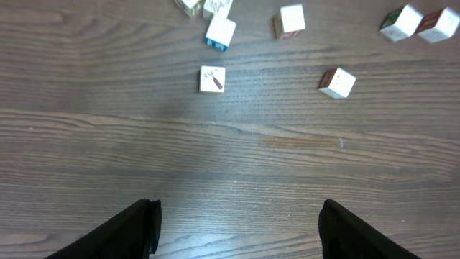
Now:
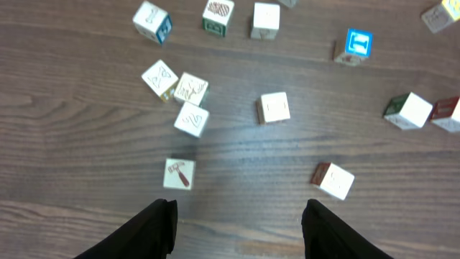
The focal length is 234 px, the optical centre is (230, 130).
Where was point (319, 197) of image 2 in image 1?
[325, 100]
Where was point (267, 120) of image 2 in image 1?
[286, 31]
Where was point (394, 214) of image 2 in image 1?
[382, 112]
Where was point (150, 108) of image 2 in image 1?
[178, 24]
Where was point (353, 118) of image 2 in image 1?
[354, 32]
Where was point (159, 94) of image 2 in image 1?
[190, 7]
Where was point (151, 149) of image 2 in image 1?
[182, 62]
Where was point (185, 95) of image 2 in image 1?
[214, 8]
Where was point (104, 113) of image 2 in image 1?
[135, 29]
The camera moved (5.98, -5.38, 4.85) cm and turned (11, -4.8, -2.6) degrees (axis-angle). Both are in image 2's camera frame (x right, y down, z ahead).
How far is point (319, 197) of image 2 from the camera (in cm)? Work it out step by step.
Match in image 1: (325, 100)
Lens distortion: small
Corrected for the turn = (325, 100) rotated by (-11, 4.8, 2.6) degrees = (349, 150)
Disparity in y = 150 - 197 = -47 px
Pixels from centre = 150 - 130 = 20 px
Depth = (focal length · move down - pixels from centre · move ahead) / disparity = (234 · (-5.38) - 20 · 4.85) / (-47) = (-1258.92 - 97) / (-47) = -1355.92 / (-47) = 28.8 cm
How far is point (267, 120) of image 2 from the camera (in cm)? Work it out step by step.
Match in image 1: (286, 31)
Lens distortion: small
Corrected for the turn = (286, 31) rotated by (-11, 4.8, 2.6) degrees = (307, 82)
Disparity in x = 307 - 267 = 40 px
Pixels from centre = 307 - 230 = 77 px
Depth = (focal length · move right - pixels from centre · move ahead) / disparity = (234 · 5.98 - 77 · 4.85) / 40 = (1399.32 - 373.45) / 40 = 1025.87 / 40 = 25.6 cm
